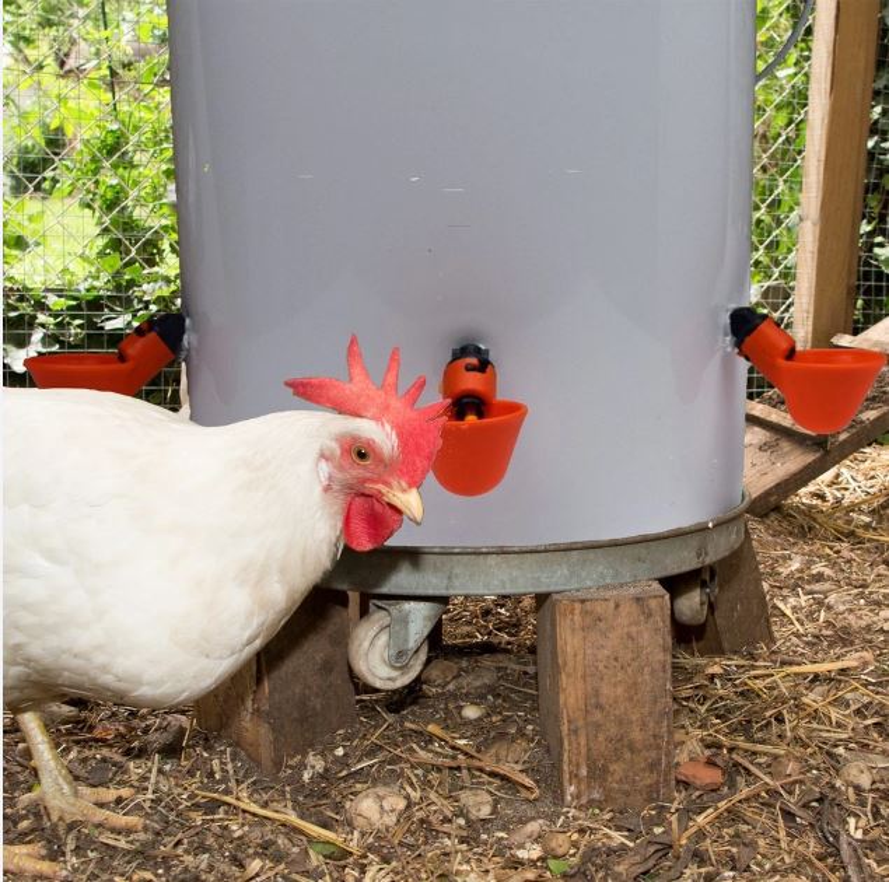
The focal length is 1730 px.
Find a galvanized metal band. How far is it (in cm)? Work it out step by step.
Position in the image: (538, 563)
Edge pixels: (324, 584), (739, 542)
Span in the image = √((739 - 324)² + (584 - 542)²) = 417 px
True span ≈ 27.5 cm
Depth = focal length · true span / span in the image = 1730 · 27.5 / 417 = 114.1 cm
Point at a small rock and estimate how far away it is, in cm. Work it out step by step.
Position in the image: (375, 808)
Edge pixels: (346, 818), (406, 800)
Span in the image = √((406 - 346)² + (818 - 800)²) = 63 px
True span ≈ 4.2 cm
Depth = focal length · true span / span in the image = 1730 · 4.2 / 63 = 115.3 cm
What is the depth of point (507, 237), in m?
1.088
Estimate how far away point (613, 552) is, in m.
1.143
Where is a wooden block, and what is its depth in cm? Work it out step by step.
Position in the image: (608, 695)
Edge pixels: (599, 588), (616, 807)
Span in the image = √((616 - 599)² + (807 - 588)²) = 220 px
True span ≈ 14.5 cm
Depth = focal length · true span / span in the image = 1730 · 14.5 / 220 = 114.0 cm
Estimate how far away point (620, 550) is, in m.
1.145
